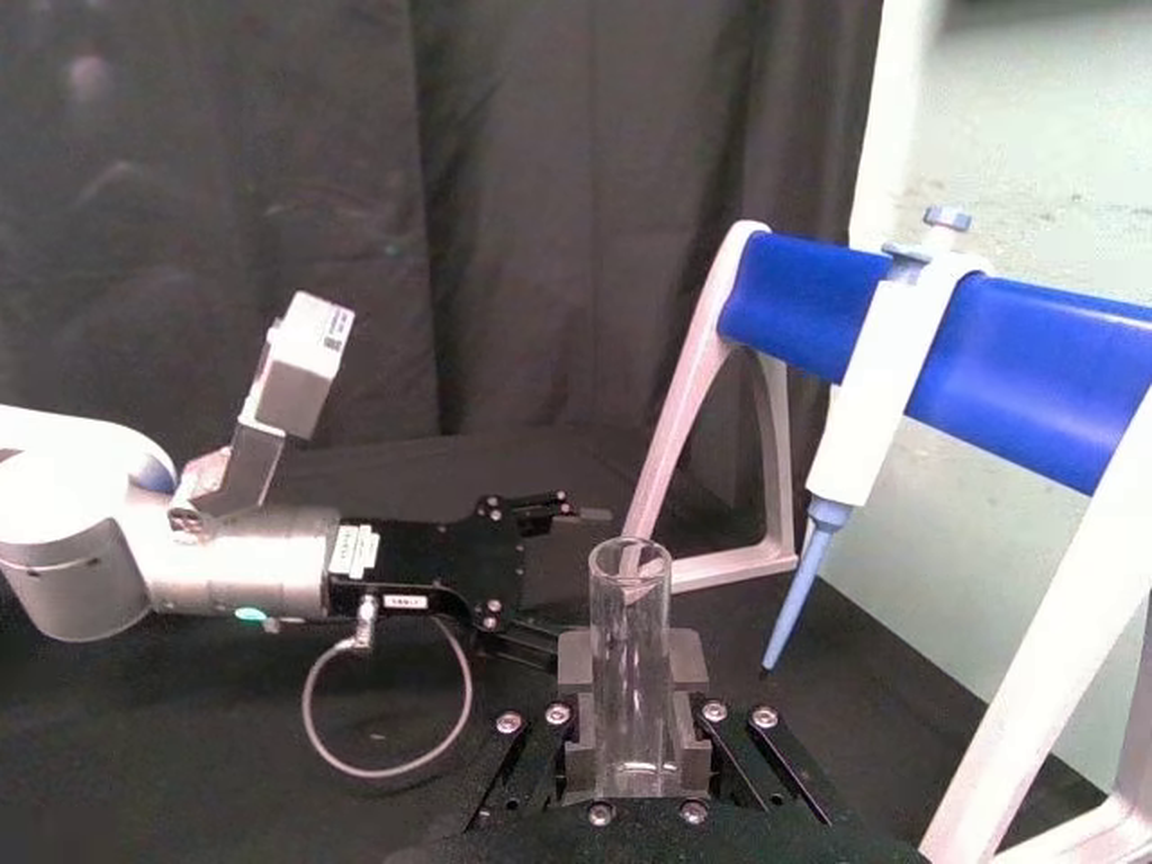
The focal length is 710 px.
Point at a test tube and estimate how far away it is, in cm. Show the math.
Pixel: (630, 571)
Opposite edges: (593, 667), (668, 667)
Size in the image = 668 - 593 = 75 px
Real size ≈ 1.5 cm
Depth = focal length · real size / size in the image = 710 · 1.5 / 75 = 14.2 cm
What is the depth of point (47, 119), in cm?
57.2
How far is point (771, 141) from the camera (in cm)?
76.9
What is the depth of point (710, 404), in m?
0.885
